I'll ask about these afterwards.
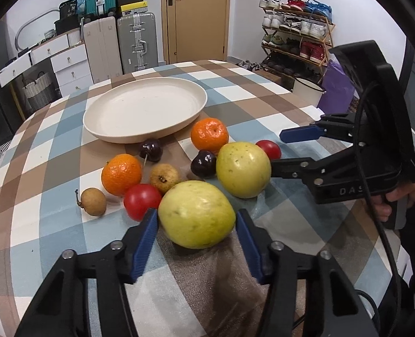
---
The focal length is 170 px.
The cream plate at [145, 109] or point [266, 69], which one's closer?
The cream plate at [145, 109].
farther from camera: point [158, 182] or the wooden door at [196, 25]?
The wooden door at [196, 25].
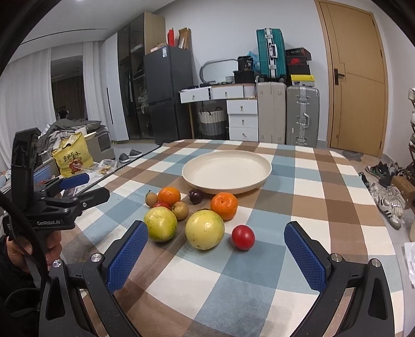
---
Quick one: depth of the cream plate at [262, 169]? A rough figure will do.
About 44 centimeters.
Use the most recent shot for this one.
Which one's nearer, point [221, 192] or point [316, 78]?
Point [221, 192].
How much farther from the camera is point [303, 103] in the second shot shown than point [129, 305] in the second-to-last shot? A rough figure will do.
159 centimeters.
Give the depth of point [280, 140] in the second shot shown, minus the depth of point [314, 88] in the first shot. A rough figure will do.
92 centimeters.
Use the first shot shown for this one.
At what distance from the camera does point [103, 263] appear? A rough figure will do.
About 6 centimeters.
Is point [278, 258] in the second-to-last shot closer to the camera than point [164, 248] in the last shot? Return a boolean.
True
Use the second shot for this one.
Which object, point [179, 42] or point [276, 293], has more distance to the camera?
Point [179, 42].
